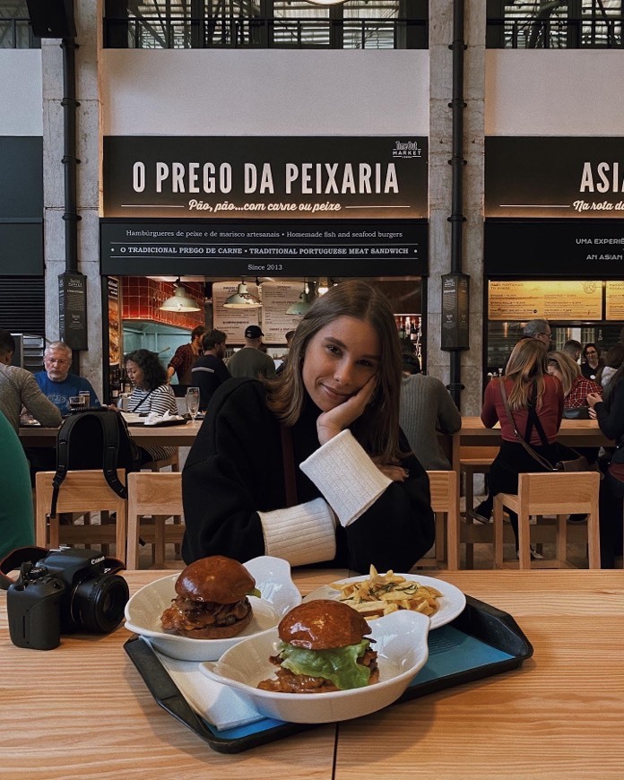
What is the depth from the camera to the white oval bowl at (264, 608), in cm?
116.8
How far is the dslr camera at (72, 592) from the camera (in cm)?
117.8
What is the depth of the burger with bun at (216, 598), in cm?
108.2
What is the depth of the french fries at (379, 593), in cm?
125.2
